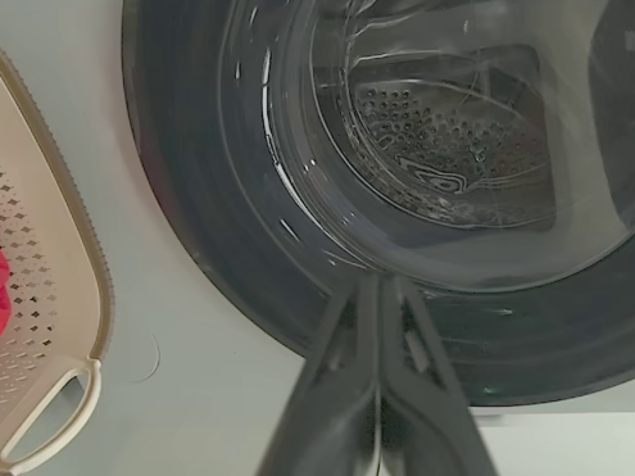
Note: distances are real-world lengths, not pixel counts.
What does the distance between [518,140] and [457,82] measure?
0.211ft

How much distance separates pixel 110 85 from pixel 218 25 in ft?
0.366

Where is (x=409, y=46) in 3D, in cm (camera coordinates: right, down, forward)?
(7.0, -14.1, 45.9)

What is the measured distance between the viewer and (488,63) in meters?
0.449

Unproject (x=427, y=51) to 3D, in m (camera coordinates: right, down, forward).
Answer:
(0.083, -0.137, 0.458)

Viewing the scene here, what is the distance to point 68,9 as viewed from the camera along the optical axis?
18.39 inches

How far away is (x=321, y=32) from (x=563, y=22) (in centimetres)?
17.3

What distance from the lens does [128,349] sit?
2.017 ft

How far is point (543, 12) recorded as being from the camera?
420 mm

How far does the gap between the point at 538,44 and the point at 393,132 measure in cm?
12.7

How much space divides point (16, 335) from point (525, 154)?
1.363 feet

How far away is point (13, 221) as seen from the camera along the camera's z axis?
51.5 cm

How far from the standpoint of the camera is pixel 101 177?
0.528 m

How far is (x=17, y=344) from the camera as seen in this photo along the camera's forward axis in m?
0.507

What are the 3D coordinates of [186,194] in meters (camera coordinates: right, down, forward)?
(-0.093, -0.031, 0.470)

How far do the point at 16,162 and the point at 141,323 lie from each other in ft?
0.591

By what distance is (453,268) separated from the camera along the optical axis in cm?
51.4

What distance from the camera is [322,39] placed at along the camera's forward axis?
0.465m
